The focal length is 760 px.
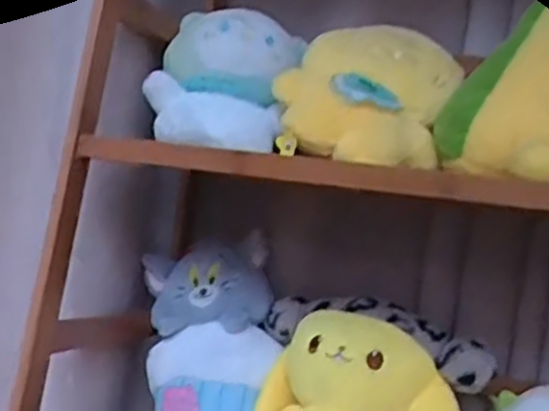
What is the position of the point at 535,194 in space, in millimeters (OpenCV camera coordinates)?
(205, -9, 595)

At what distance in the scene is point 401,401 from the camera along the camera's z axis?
752 mm

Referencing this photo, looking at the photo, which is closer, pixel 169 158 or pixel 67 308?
pixel 169 158

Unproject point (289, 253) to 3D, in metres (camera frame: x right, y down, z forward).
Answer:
(0.019, 0.059, 0.942)

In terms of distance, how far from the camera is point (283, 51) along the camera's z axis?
32.47 inches

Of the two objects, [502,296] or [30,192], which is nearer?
[502,296]

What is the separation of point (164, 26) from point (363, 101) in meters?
0.28

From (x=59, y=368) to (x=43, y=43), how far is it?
1.283 ft

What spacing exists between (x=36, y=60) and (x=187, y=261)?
0.31m

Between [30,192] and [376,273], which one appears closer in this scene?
[376,273]

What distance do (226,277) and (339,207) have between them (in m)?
0.15

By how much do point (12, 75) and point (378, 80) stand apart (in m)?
0.46

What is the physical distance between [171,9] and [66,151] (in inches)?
9.30

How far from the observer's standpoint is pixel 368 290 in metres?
0.88

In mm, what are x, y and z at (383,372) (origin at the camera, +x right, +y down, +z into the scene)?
(107, 164, 747)

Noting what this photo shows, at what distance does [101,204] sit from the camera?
0.84 metres

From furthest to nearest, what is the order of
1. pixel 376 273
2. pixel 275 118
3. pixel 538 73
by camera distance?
pixel 376 273
pixel 275 118
pixel 538 73

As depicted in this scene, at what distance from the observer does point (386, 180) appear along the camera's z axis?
61.1 centimetres

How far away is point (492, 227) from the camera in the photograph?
0.82m

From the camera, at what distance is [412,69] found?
2.455 feet

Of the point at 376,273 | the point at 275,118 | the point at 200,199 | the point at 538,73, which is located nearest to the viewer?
the point at 538,73

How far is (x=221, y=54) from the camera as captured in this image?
80.1 cm

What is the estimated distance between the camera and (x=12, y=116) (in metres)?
0.95
